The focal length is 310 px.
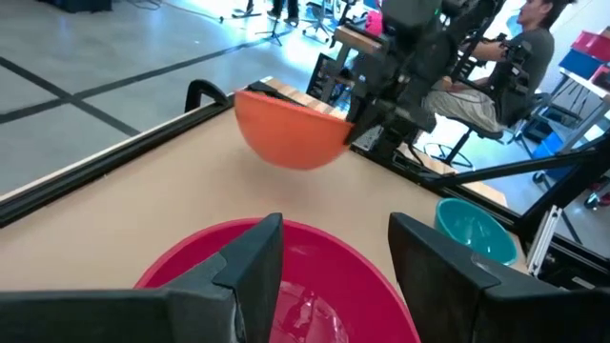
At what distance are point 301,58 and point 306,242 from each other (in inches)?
165.76

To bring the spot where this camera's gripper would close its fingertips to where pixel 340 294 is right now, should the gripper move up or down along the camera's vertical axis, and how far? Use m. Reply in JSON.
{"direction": "down", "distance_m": 0.123}

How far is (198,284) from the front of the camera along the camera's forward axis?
0.197ft

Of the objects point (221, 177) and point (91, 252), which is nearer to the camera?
point (91, 252)

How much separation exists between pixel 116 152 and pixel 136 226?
149 millimetres

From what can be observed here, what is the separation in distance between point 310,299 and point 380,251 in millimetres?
208

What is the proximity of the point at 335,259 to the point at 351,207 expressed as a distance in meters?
0.25

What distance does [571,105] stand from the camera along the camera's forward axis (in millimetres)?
2825

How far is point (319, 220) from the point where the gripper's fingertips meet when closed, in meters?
0.44

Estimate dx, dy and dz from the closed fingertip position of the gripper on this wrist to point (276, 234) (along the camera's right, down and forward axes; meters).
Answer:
(-0.019, -0.001, -0.019)

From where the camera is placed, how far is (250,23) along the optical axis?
4535 millimetres

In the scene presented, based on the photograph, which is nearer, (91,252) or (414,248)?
(414,248)

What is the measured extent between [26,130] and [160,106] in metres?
0.79

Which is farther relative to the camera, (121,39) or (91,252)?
(121,39)

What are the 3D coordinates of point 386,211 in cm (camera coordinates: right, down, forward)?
(16.1, 7.6, 63.3)

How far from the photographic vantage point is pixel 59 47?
2.42 m

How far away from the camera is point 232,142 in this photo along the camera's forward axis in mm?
645

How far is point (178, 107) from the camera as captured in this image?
7.568 feet

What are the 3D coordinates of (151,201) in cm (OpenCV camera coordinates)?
(-23.3, 4.1, 45.7)

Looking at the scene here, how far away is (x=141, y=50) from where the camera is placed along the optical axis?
285.2cm

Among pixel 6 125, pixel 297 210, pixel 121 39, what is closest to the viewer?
pixel 297 210

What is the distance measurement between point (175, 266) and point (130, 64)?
9.450 feet

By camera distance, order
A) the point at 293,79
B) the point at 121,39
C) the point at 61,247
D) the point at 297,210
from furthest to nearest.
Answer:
the point at 293,79
the point at 121,39
the point at 297,210
the point at 61,247

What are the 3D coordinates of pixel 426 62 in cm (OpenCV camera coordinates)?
(16.5, -15.5, 42.6)

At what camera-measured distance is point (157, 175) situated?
502 mm

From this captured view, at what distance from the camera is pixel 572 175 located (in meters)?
0.62

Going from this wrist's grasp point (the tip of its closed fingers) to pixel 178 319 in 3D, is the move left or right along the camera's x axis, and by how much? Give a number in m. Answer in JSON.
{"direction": "left", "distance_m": 0.026}
